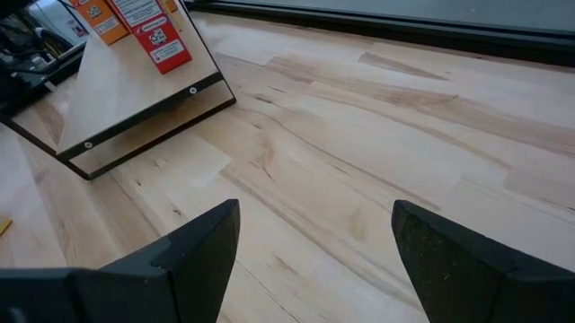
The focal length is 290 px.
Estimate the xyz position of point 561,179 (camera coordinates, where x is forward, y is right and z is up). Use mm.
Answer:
(196, 182, -11)

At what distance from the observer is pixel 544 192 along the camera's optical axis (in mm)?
194

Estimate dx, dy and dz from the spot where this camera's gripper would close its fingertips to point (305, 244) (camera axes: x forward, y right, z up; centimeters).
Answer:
(11.1, 0.0, -4.3)

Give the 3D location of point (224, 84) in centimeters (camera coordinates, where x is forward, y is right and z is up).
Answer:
(38.1, -8.9, 10.3)

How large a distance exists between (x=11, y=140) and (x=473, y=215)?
0.682 m

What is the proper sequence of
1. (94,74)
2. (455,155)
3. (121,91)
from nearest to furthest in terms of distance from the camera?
1. (455,155)
2. (121,91)
3. (94,74)

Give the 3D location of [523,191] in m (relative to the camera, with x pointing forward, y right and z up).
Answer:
(0.198, 0.158, -0.019)

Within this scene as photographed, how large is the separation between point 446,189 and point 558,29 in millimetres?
201

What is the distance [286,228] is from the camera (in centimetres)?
23.5

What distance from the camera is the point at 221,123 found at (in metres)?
0.350

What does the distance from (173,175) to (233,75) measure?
174 mm

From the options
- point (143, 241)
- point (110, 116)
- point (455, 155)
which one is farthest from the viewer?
point (110, 116)

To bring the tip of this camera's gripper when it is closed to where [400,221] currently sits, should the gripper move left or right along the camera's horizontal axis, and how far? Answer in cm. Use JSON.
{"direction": "right", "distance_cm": 2.6}

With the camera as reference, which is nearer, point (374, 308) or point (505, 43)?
point (374, 308)

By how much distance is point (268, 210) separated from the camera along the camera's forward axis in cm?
25.1

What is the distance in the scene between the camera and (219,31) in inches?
20.86

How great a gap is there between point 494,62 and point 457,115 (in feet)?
0.265

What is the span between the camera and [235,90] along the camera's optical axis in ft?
1.271

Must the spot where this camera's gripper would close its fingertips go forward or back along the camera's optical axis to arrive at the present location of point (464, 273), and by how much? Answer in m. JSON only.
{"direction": "back", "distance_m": 0.041}

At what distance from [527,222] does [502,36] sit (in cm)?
19.0

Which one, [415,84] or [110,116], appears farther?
[110,116]

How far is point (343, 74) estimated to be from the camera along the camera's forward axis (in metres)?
0.340

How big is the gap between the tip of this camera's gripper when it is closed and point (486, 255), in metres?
0.055

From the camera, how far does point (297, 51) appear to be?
0.402 m

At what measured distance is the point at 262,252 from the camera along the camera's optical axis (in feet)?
0.746

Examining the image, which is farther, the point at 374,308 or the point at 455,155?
the point at 455,155

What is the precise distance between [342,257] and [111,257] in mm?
213
